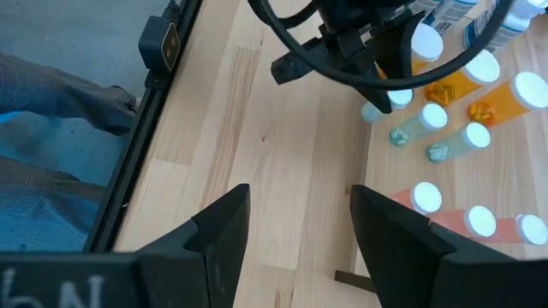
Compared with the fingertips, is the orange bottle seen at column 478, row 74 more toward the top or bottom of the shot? top
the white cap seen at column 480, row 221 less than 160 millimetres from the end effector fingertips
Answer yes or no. no
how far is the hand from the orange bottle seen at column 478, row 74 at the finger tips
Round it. ~12 inches
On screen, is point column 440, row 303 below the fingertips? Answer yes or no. yes
